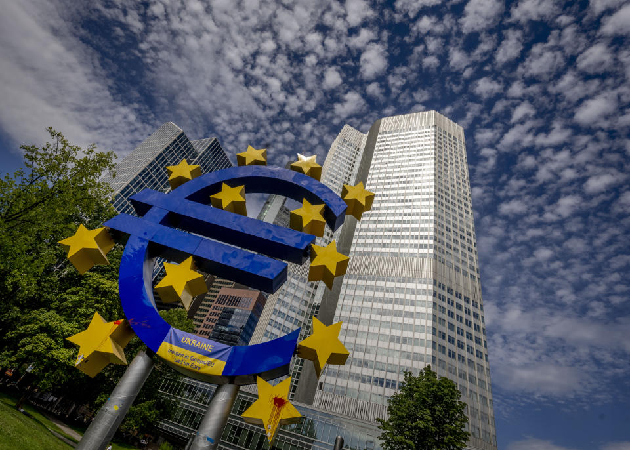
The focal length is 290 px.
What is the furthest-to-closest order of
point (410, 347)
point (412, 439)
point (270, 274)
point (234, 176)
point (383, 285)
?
point (383, 285), point (410, 347), point (412, 439), point (234, 176), point (270, 274)

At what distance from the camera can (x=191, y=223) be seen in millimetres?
9930

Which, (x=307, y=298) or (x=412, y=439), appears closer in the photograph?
(x=412, y=439)

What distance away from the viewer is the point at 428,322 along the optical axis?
173ft

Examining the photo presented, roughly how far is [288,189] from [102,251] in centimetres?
627

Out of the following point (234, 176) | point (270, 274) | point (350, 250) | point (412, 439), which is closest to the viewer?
point (270, 274)

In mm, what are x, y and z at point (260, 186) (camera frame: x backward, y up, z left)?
(-11461, 1498, 2113)

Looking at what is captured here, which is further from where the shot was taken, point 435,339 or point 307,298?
point 307,298

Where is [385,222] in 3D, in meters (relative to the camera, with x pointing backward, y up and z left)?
(-72.44, 0.73, -17.40)

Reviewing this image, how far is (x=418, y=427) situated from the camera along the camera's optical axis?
16969 millimetres

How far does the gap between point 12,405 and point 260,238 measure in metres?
22.0

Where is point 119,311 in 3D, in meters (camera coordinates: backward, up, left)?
(-20.34, -5.98, 13.53)

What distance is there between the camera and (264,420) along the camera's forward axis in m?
6.49

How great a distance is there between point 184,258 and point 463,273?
6784 centimetres

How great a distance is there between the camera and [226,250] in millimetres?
8703

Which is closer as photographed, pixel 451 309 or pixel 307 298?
pixel 451 309

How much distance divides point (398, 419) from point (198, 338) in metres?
15.7

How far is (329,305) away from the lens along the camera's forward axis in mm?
64250

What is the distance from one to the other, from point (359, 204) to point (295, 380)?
185ft

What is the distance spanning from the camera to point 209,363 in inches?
280

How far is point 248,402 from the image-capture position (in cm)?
4038

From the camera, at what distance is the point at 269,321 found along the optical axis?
6159cm

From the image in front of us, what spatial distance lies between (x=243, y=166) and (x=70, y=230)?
9.41 meters
